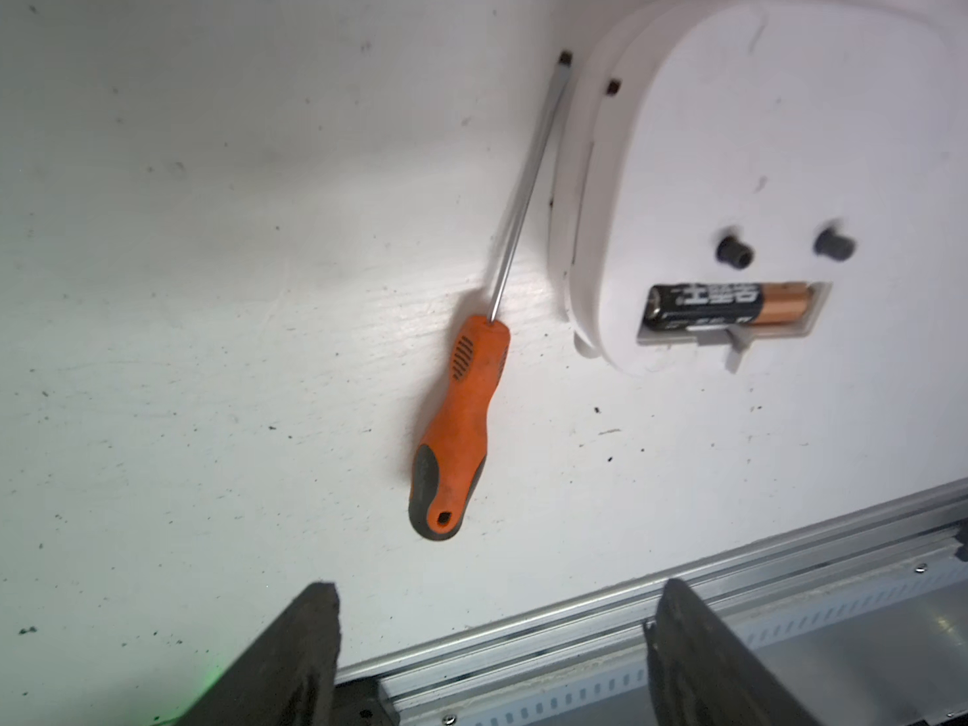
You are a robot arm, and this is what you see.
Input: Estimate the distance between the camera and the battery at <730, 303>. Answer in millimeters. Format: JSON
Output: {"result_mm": 121}
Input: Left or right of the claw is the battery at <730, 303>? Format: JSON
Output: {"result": "right"}
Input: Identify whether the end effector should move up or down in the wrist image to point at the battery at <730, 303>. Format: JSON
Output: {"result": "up"}
